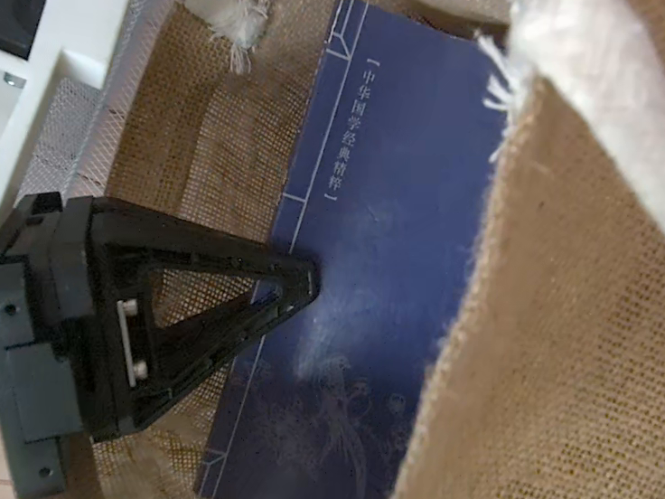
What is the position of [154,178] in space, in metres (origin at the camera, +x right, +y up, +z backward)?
(-0.073, 0.027, -0.251)

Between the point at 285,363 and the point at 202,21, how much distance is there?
12.5 cm

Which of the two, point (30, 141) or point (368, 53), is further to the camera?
point (368, 53)

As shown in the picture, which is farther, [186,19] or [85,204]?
[186,19]

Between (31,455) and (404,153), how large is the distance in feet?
0.433

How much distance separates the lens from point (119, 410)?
0.561 feet

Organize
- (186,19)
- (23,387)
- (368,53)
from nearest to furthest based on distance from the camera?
(23,387) < (368,53) < (186,19)

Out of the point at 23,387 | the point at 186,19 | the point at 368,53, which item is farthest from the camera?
the point at 186,19

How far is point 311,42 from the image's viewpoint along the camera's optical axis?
23.9cm

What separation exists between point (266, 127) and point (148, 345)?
0.102m

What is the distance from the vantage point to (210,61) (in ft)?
0.799

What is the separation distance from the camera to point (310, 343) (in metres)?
0.209

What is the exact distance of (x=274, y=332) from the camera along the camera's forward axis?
0.217 m

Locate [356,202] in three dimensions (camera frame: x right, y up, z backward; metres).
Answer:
(0.008, 0.015, -0.201)

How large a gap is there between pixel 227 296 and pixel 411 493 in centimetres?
14.5

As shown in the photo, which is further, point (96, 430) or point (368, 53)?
point (368, 53)

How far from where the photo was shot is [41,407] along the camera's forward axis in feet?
0.513

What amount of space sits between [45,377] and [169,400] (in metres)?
0.041

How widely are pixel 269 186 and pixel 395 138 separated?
78 mm

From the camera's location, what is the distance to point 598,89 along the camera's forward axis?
0.244ft

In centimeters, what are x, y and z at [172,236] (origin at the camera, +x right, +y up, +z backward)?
(-4.6, 0.3, -17.5)

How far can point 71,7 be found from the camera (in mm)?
154

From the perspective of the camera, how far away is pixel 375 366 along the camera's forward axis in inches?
7.69
